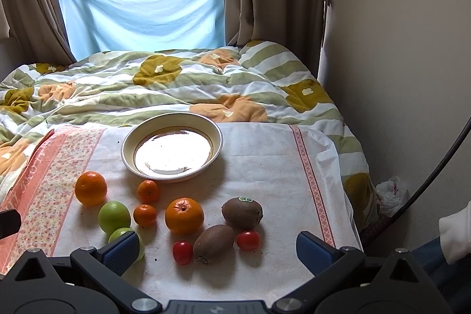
> width of the labelled kiwi at column 242, row 212? A rough figure will do.
61 millimetres
> Tell me if the orange at column 183, row 215 would slide into a 23 millimetres opening without touching the sides. (Y/N)
N
> Where along the depth axis is the orange at column 183, row 215, counting from the camera? A rough figure will do.
346 millimetres
> For this photo, is the white cloth at column 258, row 163 or the labelled kiwi at column 242, row 212 closer to the camera?
the labelled kiwi
